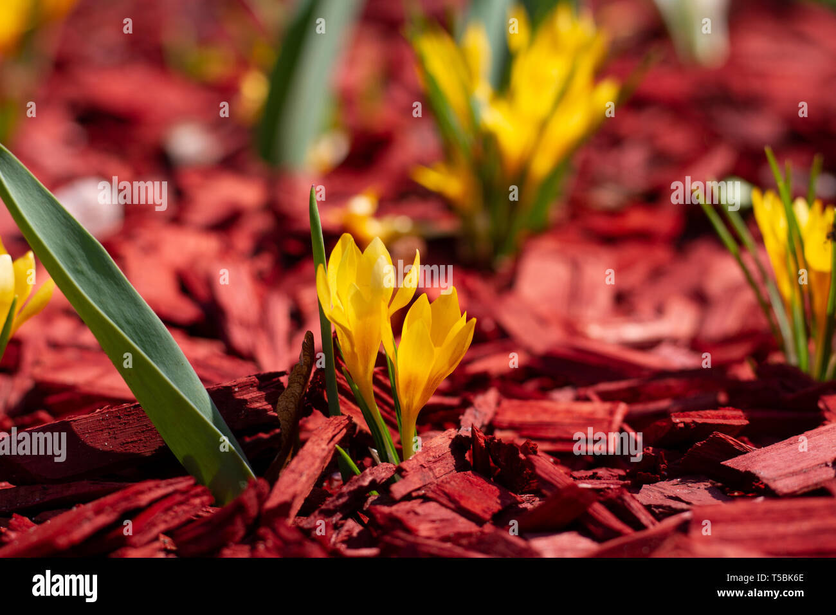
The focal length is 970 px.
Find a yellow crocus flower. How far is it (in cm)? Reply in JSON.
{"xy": [363, 305], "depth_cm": 31.9}
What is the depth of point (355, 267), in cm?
32.5
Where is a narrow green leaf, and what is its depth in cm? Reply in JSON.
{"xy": [325, 324], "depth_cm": 33.3}
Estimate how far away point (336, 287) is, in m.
0.32
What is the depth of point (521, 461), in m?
0.36
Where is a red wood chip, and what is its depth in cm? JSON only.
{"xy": [305, 469], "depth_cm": 33.7}
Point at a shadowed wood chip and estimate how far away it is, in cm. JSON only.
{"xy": [292, 408], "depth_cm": 34.1}
